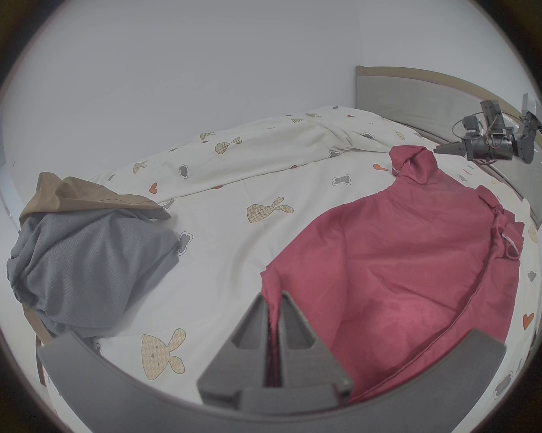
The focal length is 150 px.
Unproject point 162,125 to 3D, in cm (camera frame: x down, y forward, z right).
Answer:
(-47.7, 57.5, -56.0)

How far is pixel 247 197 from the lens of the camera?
305 mm

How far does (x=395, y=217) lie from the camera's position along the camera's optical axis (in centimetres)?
17.9

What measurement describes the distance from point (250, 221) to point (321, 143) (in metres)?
0.31

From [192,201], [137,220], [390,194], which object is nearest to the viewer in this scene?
[137,220]

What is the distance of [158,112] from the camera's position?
524mm

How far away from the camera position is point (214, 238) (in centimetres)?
23.0

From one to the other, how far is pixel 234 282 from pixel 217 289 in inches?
0.90

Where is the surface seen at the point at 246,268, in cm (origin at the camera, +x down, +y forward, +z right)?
(6.5, 18.2, -3.1)

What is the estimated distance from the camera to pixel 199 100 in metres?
0.58

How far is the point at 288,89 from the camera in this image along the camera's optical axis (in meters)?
0.69

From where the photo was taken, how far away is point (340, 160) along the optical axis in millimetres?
368

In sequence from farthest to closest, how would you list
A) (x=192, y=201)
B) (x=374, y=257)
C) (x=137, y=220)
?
(x=192, y=201), (x=137, y=220), (x=374, y=257)

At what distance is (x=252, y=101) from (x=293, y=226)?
80.5cm

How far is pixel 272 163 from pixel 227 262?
11.11 inches

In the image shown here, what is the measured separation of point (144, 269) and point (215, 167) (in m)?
0.30

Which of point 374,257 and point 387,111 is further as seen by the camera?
point 387,111

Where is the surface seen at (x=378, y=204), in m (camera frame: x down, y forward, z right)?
(-0.020, 0.199, 0.169)

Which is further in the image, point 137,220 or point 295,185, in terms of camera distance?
point 295,185

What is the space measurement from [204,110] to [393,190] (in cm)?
86.1

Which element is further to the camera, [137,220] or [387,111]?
[387,111]

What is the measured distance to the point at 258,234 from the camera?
8.70 inches

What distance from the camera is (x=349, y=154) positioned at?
1.301 ft
